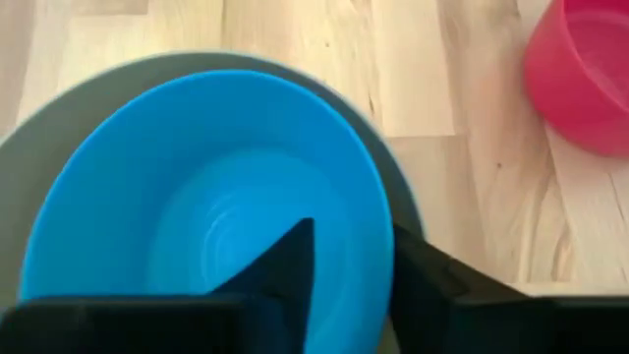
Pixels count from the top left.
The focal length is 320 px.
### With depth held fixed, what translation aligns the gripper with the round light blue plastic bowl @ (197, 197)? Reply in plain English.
You'd go 5.8 centimeters to the left and 0.5 centimeters up.

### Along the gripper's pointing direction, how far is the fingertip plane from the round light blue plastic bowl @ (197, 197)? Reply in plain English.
Roughly 2.1 centimeters ahead of the tips.

